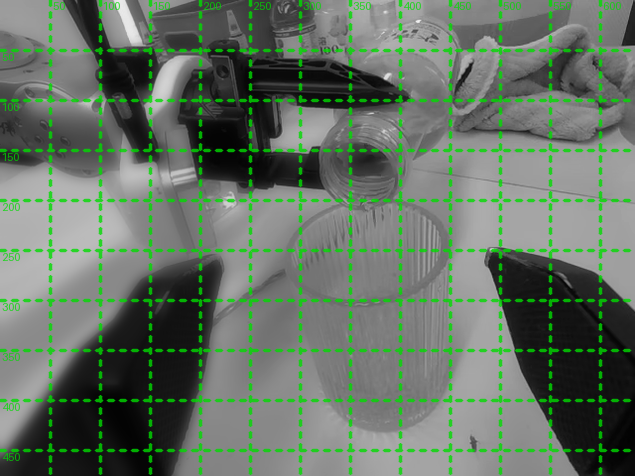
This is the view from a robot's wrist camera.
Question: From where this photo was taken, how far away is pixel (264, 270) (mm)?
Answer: About 304 millimetres.

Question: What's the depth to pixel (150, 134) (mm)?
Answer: About 136 millimetres.

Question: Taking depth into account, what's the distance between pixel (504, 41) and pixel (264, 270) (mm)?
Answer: About 345 millimetres.

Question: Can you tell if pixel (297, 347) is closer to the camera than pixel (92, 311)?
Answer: Yes.

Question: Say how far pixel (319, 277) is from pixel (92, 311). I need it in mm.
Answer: About 209 millimetres.

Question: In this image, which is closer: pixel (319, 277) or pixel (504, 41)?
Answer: Pixel (319, 277).

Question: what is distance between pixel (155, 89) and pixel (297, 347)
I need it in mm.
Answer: About 162 millimetres.

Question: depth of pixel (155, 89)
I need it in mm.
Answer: About 173 millimetres.

